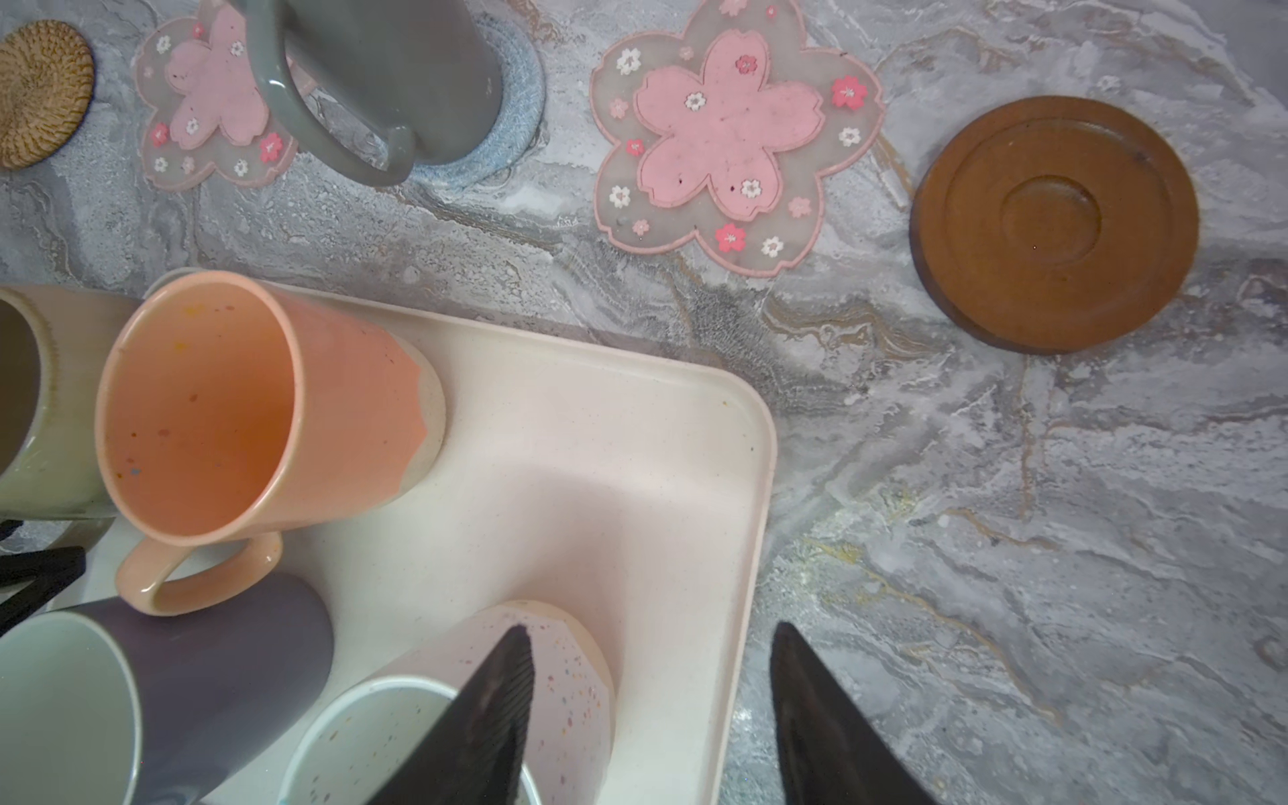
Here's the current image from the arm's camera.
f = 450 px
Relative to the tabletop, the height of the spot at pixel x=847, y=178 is 0.0 cm.
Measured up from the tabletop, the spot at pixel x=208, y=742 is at 6.3 cm.
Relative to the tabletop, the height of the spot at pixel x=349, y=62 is 7.8 cm.
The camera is 22.7 cm above the tabletop.
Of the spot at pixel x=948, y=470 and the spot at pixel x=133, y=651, the spot at pixel x=133, y=651 is higher.
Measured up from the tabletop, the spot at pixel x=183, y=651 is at 7.1 cm.
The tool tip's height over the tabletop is 12.8 cm.
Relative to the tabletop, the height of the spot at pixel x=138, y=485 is 9.0 cm.
